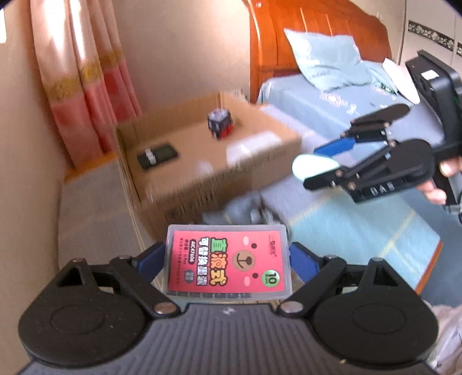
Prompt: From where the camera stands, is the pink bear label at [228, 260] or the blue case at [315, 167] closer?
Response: The pink bear label

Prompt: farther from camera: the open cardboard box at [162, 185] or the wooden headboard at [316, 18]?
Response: The wooden headboard

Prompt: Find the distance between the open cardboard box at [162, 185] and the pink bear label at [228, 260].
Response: 22.0 cm

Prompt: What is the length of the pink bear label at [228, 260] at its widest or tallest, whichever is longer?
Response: 7.6 cm

